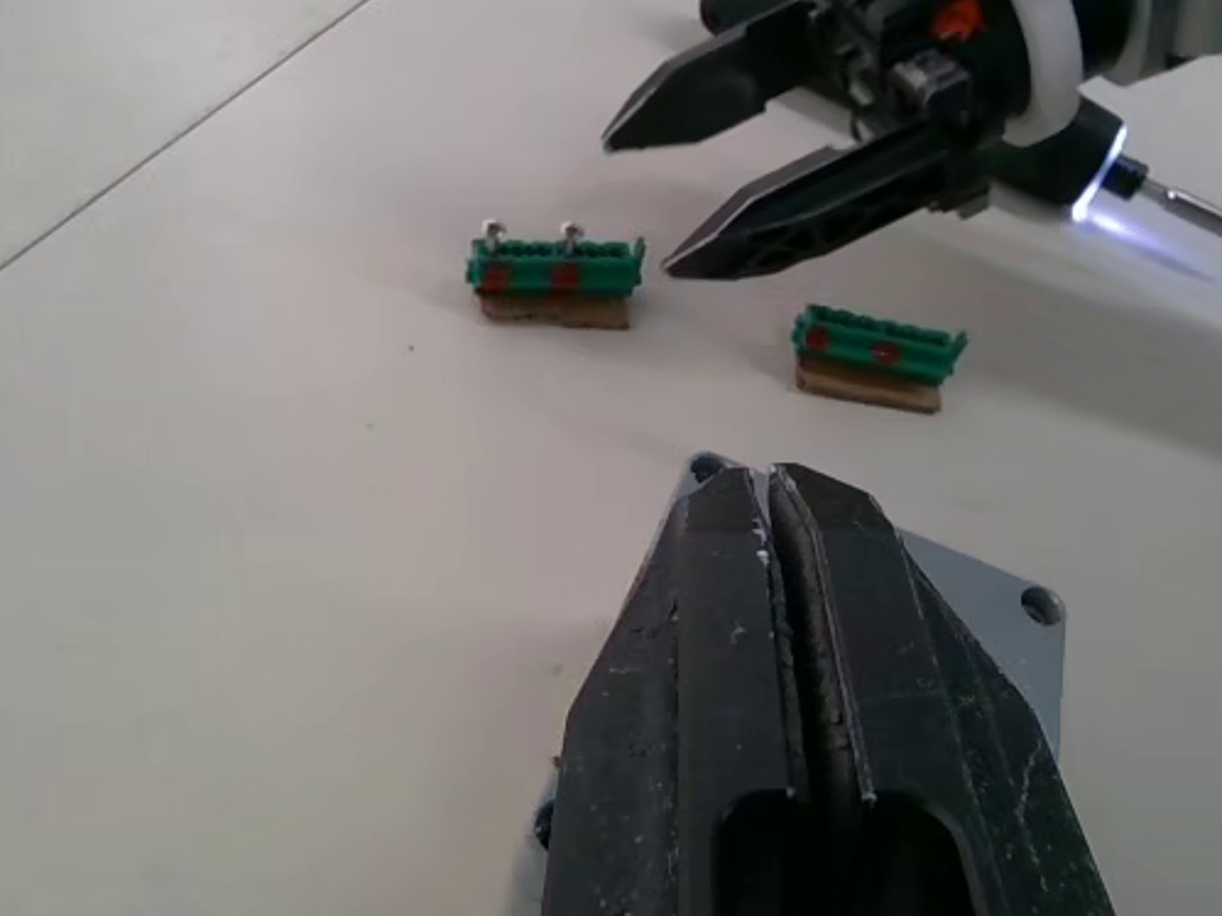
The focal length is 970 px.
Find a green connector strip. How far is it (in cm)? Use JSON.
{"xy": [922, 356], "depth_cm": 25.1}
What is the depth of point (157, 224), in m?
0.245
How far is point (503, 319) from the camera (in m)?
0.250
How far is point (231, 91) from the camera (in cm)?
29.0
